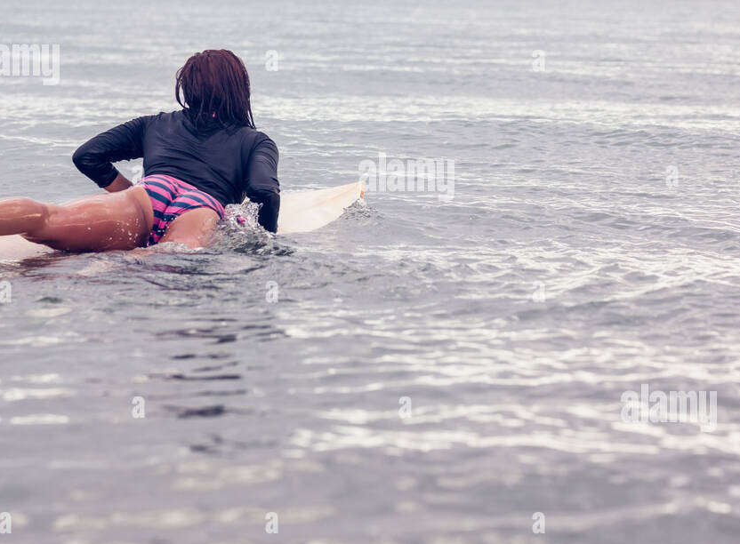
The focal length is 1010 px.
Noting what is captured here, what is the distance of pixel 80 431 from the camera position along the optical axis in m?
5.91

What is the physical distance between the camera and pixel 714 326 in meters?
8.02

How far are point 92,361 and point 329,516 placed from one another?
272 cm

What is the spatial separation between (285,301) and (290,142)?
13.0m

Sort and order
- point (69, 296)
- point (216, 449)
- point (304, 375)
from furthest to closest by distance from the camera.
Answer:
point (69, 296), point (304, 375), point (216, 449)

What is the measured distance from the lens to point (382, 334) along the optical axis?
770cm

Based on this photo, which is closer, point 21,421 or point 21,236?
point 21,421

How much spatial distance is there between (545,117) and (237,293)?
1806 centimetres

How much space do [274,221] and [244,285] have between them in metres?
0.94

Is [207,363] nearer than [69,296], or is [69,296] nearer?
[207,363]

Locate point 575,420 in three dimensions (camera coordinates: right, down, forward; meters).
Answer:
(1.25, 0.91, 6.14)

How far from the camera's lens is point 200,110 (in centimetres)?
926

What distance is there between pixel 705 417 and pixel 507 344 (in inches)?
66.4

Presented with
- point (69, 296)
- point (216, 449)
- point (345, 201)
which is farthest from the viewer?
point (345, 201)

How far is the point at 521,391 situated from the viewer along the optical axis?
659 cm

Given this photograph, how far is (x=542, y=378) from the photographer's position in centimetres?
684

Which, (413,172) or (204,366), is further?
(413,172)

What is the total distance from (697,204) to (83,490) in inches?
413

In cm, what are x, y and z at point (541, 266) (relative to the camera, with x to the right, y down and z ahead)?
(170, -6, 996)

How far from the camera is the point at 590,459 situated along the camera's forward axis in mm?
5612

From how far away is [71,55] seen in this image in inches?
2016

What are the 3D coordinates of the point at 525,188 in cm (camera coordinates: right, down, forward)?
(234, -127, 1507)

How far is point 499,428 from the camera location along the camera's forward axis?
5998mm
